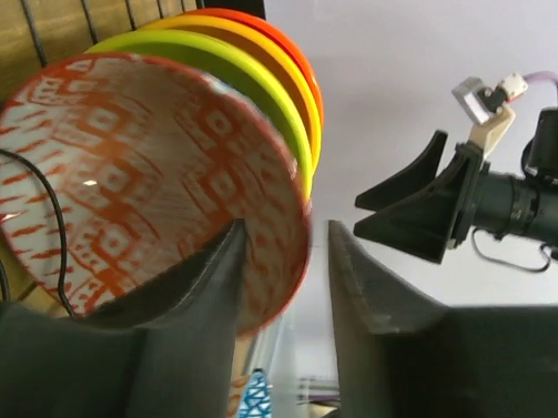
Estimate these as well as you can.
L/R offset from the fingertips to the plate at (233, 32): Left 2.4 centimeters.
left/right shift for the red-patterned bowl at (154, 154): Left 4.8 centimeters.
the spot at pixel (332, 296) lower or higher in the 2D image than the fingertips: Lower.
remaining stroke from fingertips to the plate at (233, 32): 8.5 centimeters.
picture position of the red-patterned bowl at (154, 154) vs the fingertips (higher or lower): Higher.
